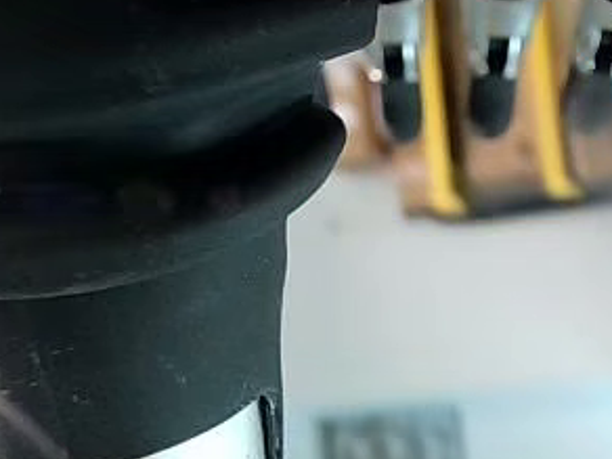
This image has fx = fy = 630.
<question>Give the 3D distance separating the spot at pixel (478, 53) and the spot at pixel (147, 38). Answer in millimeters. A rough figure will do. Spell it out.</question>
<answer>One hundred fifteen millimetres</answer>
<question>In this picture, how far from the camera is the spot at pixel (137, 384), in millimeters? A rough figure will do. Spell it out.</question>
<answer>Seventy-one millimetres</answer>
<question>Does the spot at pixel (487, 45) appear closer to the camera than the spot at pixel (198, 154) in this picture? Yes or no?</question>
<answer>No</answer>
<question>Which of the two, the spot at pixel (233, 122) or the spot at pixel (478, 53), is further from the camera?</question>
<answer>The spot at pixel (478, 53)</answer>
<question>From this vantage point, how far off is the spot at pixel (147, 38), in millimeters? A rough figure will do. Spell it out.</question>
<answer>Fifty-one millimetres</answer>
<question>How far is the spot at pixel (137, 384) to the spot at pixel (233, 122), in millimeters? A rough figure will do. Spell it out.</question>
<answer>Thirty millimetres</answer>
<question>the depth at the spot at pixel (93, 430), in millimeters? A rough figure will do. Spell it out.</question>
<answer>Seventy-three millimetres</answer>
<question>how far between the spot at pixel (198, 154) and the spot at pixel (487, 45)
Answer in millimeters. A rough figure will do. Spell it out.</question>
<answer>One hundred five millimetres</answer>
